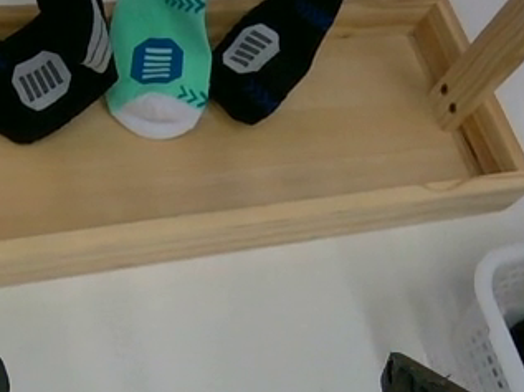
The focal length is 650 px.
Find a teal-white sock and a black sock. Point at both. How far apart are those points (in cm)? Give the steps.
Teal-white sock: at (159, 96), depth ≈ 56.0 cm
Black sock: at (33, 80), depth ≈ 54.0 cm
Difference across the image ≈ 10.5 cm
Depth difference = 56.0 - 54.0 = 2.0 cm
Total distance = √(difference across the image² + depth difference²) = √(10.5² + 2.0²) = 10.7 cm
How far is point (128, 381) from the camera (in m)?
0.496
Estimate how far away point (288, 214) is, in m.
0.523
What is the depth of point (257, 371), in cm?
51.9
